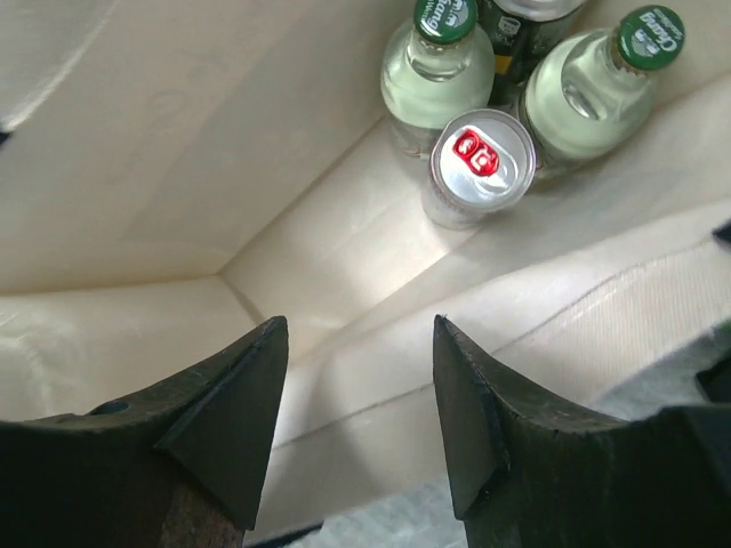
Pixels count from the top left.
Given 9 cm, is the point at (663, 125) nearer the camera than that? No
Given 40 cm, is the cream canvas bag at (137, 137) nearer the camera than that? Yes
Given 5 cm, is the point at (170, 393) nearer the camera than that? No
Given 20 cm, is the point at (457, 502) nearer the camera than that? Yes
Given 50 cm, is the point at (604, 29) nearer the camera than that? Yes
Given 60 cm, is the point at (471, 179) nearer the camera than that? Yes
